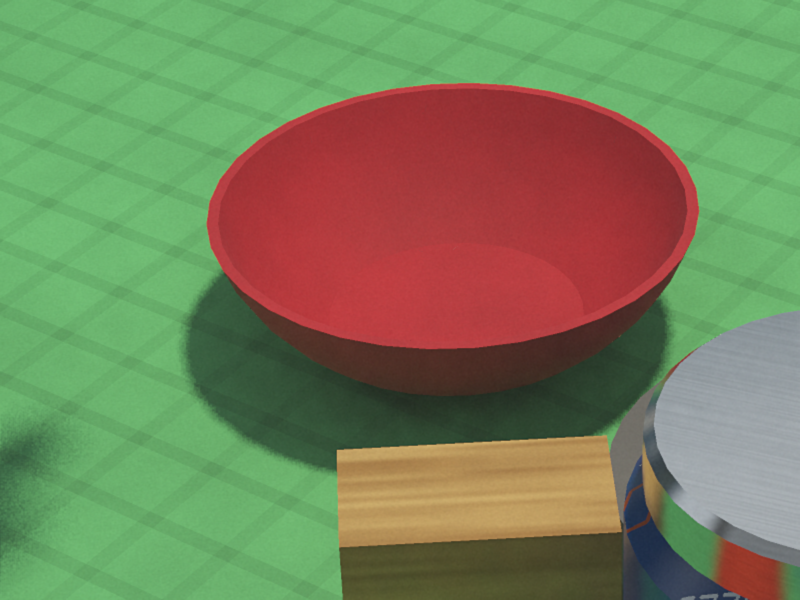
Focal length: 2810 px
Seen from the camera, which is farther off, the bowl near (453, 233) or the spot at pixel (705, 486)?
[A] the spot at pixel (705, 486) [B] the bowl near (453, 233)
B
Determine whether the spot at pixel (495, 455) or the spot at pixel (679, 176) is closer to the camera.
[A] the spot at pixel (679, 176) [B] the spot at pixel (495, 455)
B
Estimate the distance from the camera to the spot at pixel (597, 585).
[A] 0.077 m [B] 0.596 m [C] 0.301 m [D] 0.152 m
B
